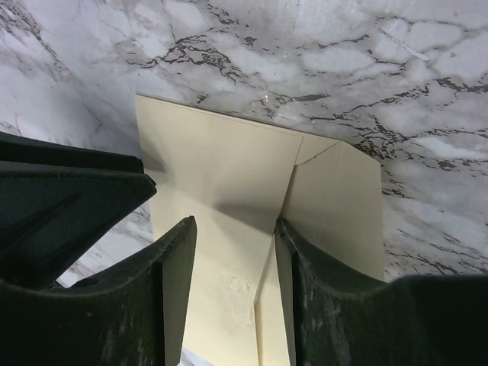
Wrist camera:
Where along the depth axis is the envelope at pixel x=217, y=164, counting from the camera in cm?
15.5 cm from the camera.

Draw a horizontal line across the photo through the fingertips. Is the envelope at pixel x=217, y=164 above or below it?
The envelope at pixel x=217, y=164 appears above the fingertips in the photo.

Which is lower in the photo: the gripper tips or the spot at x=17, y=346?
The spot at x=17, y=346 is lower in the photo.

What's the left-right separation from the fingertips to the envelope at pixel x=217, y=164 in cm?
0.9 cm left, more or less.

